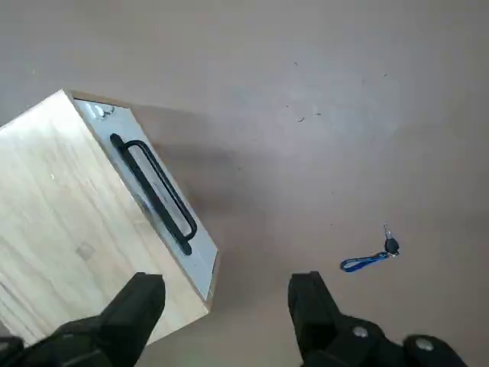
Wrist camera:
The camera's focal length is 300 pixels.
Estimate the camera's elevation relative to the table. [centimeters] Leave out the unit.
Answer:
58
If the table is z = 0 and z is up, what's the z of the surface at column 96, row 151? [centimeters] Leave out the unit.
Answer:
21
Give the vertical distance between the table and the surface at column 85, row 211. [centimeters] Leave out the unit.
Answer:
21
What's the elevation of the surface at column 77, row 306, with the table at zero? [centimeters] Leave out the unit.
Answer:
21
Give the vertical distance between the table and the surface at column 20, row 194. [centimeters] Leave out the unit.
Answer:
21
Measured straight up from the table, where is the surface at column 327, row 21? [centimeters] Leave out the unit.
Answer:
0
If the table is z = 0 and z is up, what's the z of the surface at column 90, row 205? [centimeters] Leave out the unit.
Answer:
21
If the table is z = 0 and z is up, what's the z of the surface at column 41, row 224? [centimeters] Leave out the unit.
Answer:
21
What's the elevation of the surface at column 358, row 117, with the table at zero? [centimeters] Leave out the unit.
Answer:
0
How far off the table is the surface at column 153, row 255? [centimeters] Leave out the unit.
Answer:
21
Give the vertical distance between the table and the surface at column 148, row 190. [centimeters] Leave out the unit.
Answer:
16
